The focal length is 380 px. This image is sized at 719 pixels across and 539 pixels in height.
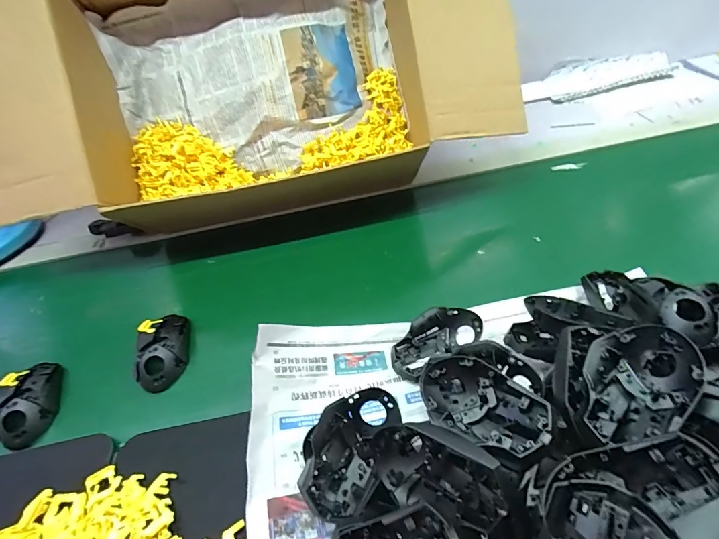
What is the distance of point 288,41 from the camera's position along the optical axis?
0.665 metres

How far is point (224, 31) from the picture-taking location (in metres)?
0.680

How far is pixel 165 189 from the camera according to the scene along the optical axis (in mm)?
647

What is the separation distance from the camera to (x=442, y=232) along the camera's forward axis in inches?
25.38

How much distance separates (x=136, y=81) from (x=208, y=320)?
449mm

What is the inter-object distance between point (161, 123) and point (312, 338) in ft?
1.621

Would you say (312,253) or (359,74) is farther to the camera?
(359,74)

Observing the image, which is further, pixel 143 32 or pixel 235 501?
pixel 143 32

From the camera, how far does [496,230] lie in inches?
25.62

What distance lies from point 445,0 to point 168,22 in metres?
0.475

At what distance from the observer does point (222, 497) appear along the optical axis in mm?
386

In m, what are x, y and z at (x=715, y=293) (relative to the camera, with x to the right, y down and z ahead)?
(0.406, 0.028, 0.438)

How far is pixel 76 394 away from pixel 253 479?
314mm

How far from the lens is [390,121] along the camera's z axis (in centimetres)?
69.5

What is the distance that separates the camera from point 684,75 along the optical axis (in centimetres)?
89.3

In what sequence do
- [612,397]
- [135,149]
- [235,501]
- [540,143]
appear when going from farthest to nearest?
[540,143] > [135,149] > [235,501] > [612,397]

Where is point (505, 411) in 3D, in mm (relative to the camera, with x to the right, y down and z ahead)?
(133, 129, 351)

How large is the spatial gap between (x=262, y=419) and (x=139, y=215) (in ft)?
1.242

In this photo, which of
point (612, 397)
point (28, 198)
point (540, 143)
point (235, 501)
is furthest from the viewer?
point (540, 143)

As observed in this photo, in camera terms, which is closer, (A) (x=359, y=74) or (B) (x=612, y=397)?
(B) (x=612, y=397)

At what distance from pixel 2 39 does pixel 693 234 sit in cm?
155.7

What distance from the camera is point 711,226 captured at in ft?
3.475

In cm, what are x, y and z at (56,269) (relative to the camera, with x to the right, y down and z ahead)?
(-54.7, 0.1, 69.6)
